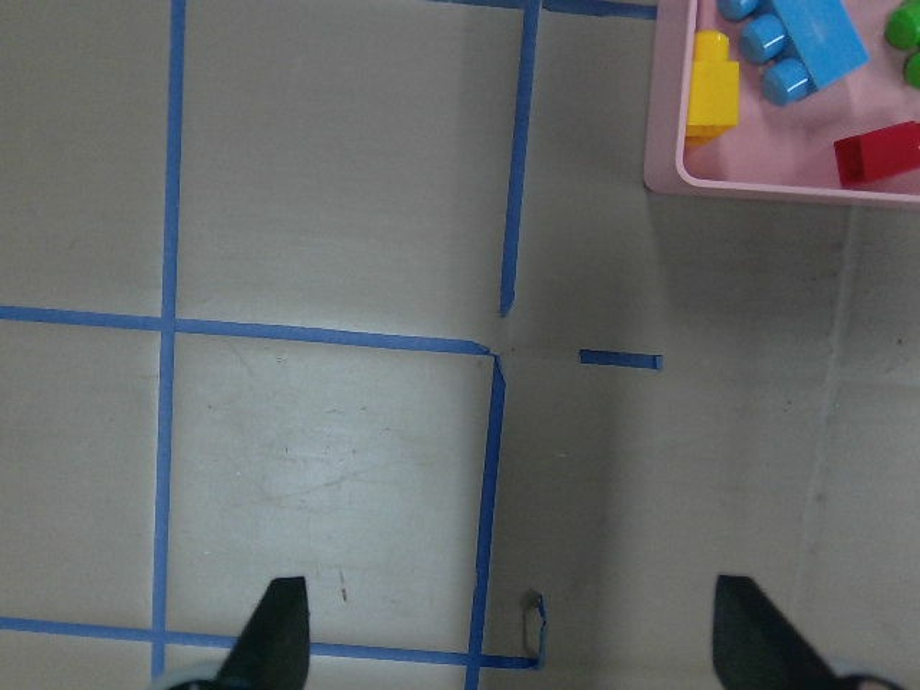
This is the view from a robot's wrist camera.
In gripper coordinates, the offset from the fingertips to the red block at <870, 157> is 248mm to the right, 149mm up and 290mm forward.
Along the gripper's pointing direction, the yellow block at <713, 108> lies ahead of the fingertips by 259mm.
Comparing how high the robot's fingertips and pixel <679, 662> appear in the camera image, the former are higher.
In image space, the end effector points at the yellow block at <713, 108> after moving up.
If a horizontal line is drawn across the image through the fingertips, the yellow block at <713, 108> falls above it.
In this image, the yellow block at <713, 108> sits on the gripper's right.
